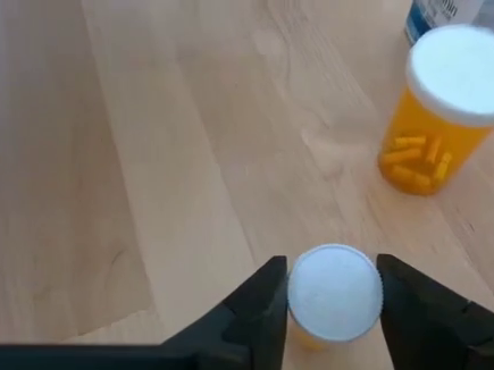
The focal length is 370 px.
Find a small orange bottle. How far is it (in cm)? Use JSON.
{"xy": [468, 90], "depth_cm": 12.7}
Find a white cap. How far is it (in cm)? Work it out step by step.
Location: (334, 282)
Edges: (335, 244), (335, 341)
Apparent span = 341 - 244 = 97 px
Actual span: about 2.4 cm
Distance from the camera = focal length * actual span / apparent span = 370 * 2.4 / 97 = 9.2 cm
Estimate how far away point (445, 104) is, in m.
0.125
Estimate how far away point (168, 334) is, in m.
0.151
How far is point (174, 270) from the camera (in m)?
0.162
